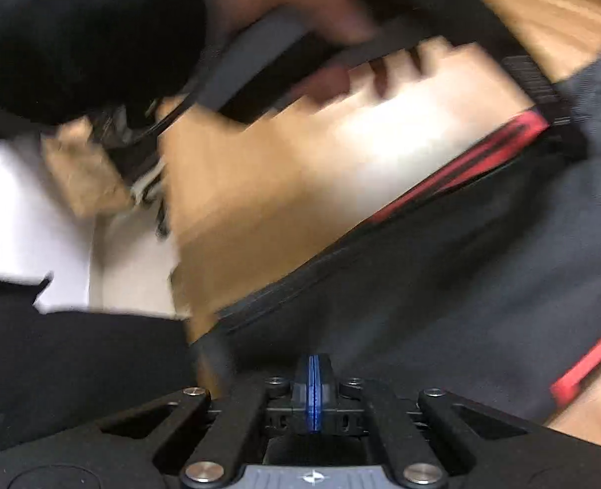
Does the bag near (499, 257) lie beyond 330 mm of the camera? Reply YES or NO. NO
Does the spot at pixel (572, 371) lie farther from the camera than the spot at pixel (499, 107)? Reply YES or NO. NO
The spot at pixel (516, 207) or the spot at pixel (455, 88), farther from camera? spot at pixel (455, 88)
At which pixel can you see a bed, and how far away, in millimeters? Not in this picture
